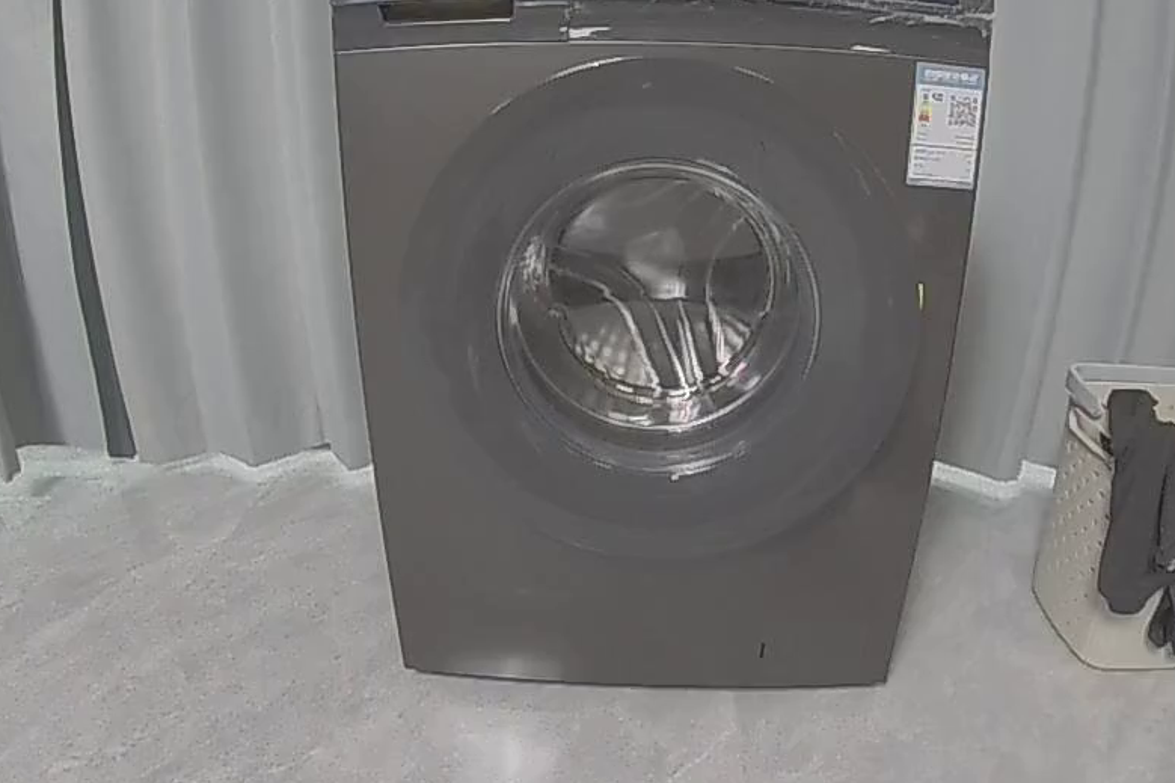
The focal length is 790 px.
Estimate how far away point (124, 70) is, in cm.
112.6
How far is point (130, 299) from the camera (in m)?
1.269
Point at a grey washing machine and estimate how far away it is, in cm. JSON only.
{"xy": [664, 159], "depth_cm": 67.5}
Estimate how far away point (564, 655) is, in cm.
89.8
